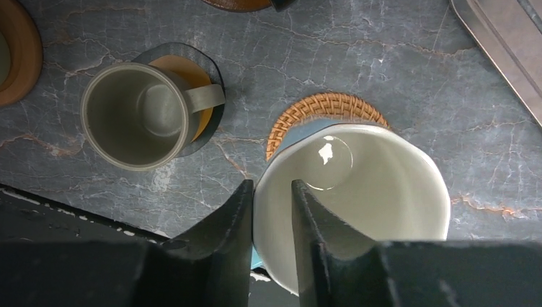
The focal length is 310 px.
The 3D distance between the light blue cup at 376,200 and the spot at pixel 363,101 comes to 82 mm.
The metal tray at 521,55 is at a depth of 216 mm.
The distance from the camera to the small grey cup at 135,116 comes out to 232 mm.
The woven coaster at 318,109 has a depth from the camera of 231 mm.
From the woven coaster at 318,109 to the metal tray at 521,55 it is 148 mm.
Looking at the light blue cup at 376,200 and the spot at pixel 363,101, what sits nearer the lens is the light blue cup at 376,200.
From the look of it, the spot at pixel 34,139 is 256 mm from the camera.
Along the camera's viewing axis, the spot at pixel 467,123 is 231 mm out.
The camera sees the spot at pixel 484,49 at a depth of 211 mm.
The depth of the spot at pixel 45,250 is 34 mm.
